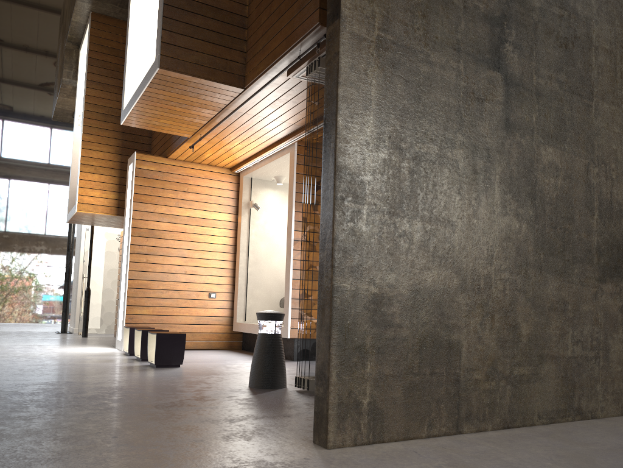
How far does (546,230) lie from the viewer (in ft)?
12.2

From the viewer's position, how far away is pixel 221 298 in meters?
8.97

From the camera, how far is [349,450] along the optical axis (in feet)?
9.12

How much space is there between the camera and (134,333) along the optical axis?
7.42m

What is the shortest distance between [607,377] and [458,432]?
1.51 metres

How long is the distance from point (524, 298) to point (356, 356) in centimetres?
139

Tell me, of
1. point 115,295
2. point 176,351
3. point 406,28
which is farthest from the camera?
point 115,295

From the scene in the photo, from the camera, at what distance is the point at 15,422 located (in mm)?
3146

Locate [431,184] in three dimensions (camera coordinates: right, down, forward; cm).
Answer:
(72, -46, 323)

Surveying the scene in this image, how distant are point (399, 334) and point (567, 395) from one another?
1546mm

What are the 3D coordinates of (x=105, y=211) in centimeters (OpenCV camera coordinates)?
(-355, -86, 928)

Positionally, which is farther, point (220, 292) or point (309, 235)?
point (220, 292)

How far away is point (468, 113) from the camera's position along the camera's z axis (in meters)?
3.43

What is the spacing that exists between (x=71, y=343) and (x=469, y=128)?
801cm

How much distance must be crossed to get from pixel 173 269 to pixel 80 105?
439cm

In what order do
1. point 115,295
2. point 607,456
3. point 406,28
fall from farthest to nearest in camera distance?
point 115,295, point 406,28, point 607,456

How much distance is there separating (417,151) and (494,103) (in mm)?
778

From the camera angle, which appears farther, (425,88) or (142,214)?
(142,214)

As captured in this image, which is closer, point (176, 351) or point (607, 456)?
point (607, 456)

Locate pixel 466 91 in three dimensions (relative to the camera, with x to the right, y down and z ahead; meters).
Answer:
(0.99, -1.08, 3.43)

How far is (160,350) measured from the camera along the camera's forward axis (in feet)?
20.0

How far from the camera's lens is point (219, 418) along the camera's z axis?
3.46 meters

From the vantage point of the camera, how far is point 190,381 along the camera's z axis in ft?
16.8
